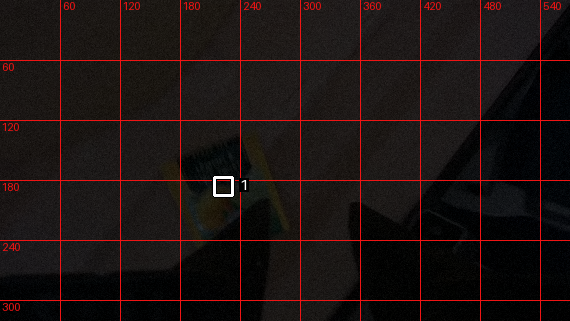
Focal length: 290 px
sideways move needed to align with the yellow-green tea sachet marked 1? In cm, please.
left: 5.4
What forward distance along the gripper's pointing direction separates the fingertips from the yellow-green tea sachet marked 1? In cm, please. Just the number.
8.2
